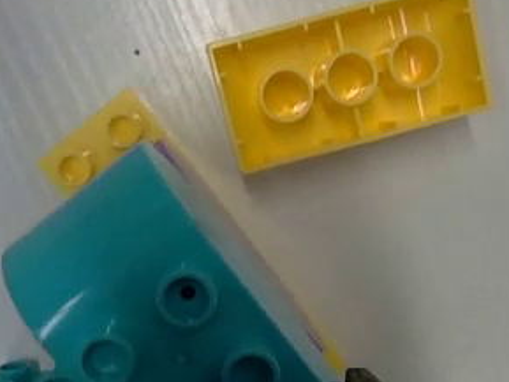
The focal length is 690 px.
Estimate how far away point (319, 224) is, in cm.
19.3
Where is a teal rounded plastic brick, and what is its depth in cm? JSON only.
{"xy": [155, 307], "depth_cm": 10.7}
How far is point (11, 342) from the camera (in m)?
0.195
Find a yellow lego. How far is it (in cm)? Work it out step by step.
Location: (386, 67)
Endpoints: (225, 110), (477, 43)
Size in pixels = sqrt((477 - 225)**2 + (110 - 43)**2) = 261 px
Real size ~ 6.2 cm
Distance = focal length * real size / size in pixels = 690 * 6.2 / 261 = 16.4 cm
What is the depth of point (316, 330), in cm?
20.0
